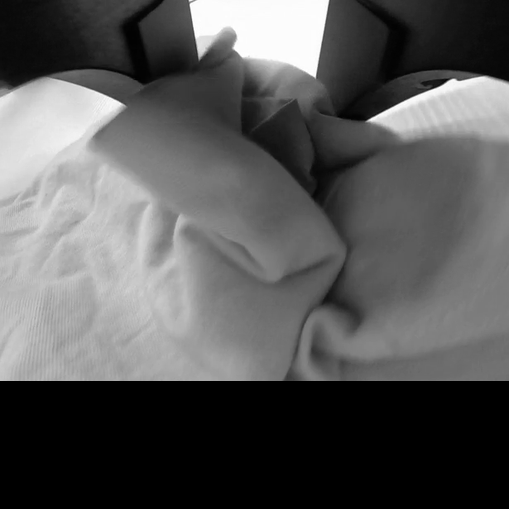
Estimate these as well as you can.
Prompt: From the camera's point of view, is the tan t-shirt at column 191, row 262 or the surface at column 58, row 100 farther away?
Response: The surface at column 58, row 100.

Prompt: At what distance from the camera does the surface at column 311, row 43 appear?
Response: 0.205 m.

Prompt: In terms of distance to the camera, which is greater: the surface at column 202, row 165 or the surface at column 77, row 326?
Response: The surface at column 77, row 326.

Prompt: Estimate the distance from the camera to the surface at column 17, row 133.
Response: 0.352 m.

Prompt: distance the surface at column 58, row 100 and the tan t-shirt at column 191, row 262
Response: 0.357 m.

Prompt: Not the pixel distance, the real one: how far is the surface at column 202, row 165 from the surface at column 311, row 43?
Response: 0.157 m.

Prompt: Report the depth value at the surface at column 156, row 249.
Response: 0.111 m.

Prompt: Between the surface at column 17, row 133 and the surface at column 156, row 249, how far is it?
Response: 0.340 m.

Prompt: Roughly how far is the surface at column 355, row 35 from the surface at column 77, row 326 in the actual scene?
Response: 0.132 m.

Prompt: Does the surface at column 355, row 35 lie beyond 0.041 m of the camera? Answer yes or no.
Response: Yes.

